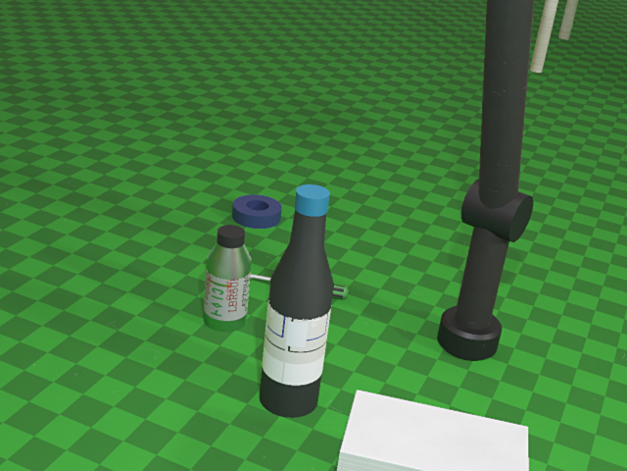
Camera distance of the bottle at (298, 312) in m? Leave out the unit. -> 0.812
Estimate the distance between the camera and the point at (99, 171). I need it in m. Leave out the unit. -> 1.323
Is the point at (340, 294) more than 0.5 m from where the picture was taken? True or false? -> true
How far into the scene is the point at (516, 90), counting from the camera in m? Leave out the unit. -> 0.814
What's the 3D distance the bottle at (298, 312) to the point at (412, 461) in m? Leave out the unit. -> 0.178
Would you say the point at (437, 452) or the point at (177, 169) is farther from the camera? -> point at (177, 169)
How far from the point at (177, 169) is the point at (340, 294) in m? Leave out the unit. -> 0.418
